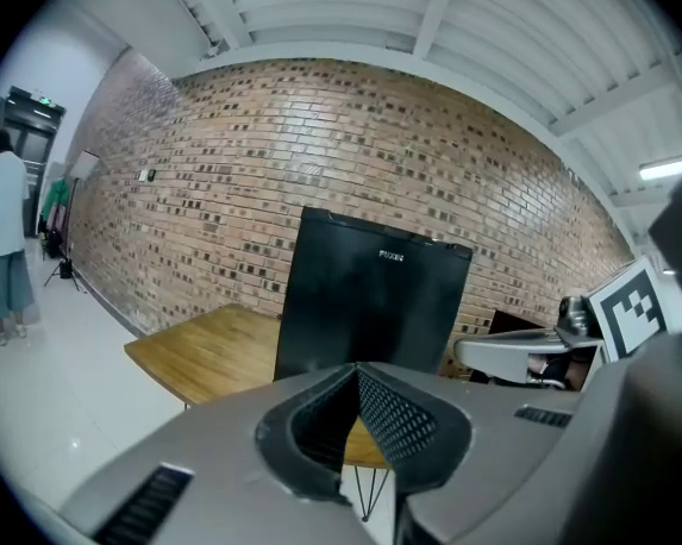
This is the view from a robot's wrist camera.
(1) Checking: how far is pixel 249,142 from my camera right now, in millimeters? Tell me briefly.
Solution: Pixel 249,142 lies at roughly 902 mm from the camera.
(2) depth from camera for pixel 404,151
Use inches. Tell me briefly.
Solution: The range from the camera to pixel 404,151 is 34.1 in.
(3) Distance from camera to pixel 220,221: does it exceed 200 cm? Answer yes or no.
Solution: no
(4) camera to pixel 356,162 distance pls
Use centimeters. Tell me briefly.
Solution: The depth of pixel 356,162 is 89.0 cm.
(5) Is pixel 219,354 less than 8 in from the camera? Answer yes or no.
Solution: no
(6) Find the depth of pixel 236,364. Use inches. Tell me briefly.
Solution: Pixel 236,364 has a depth from the camera of 19.3 in.
